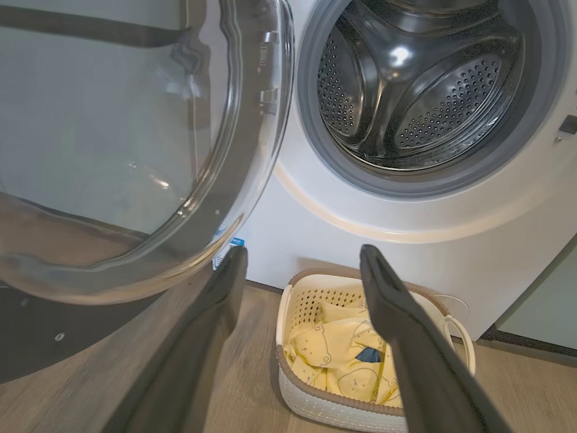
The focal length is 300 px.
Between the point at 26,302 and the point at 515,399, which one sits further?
the point at 515,399

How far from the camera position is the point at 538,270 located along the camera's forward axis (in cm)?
46.9

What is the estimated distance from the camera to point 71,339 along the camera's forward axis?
0.884 ft

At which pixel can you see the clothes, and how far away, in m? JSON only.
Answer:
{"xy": [335, 355], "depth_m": 0.482}

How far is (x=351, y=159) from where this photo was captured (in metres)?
0.474

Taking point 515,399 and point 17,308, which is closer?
point 17,308

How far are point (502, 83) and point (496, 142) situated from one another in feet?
0.266

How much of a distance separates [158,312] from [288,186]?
0.405m

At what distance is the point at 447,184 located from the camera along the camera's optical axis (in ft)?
1.454

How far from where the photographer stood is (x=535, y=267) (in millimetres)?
468

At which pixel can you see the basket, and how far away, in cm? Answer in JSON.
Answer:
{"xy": [316, 408], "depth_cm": 42.4}

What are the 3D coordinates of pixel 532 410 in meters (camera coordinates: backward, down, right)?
(-0.535, 0.379, 0.475)

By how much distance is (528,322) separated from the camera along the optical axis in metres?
0.542

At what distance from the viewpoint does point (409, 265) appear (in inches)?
21.14

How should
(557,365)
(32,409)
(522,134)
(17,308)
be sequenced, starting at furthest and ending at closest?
(557,365) > (32,409) > (522,134) > (17,308)

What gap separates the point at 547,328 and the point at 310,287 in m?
0.474

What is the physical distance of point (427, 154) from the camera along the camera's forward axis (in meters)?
0.444

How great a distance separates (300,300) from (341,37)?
17.24 inches

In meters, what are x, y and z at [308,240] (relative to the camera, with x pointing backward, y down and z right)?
(-0.566, 0.048, 0.038)
